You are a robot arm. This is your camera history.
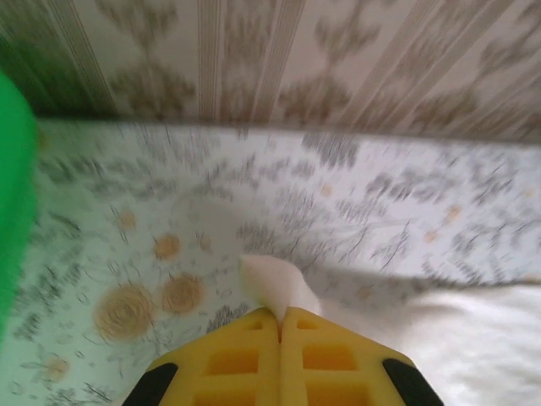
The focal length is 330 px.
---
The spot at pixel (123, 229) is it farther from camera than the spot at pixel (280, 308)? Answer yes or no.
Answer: Yes.
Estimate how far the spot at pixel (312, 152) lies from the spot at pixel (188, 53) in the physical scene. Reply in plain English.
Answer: Just about 13.7 cm.
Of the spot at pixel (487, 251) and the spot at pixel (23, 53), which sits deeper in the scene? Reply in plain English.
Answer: That's the spot at pixel (487, 251).
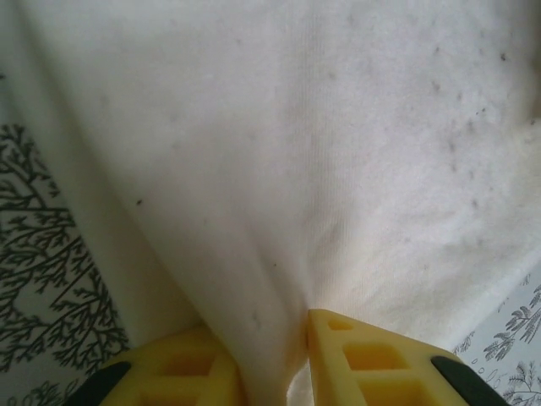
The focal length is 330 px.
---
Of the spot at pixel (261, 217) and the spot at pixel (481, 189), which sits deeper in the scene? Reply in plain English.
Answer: The spot at pixel (481, 189) is the farther one.
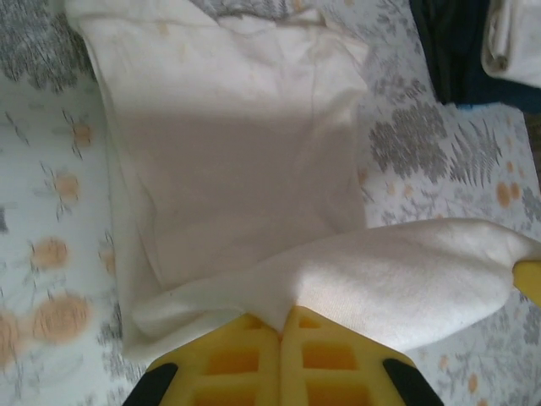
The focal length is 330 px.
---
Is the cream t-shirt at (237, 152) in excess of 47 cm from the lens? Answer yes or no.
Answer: No.
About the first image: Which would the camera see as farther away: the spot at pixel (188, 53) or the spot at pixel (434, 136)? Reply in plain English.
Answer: The spot at pixel (434, 136) is the farther one.
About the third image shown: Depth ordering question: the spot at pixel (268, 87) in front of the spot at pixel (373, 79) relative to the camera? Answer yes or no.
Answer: Yes.
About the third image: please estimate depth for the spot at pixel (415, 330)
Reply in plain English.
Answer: Depth: 13.3 cm.
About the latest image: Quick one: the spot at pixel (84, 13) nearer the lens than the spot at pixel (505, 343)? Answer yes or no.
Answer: Yes.
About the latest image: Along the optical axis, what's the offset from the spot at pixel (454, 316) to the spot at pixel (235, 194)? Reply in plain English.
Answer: 11.1 cm farther.
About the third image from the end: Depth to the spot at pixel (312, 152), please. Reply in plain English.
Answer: 31.2 cm, roughly.
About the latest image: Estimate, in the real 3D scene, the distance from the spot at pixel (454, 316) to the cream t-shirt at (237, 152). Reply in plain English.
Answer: Close to 18.5 cm.
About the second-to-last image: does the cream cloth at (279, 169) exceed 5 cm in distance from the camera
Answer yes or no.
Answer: Yes.
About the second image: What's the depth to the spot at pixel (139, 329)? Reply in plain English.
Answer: Approximately 7.7 cm.
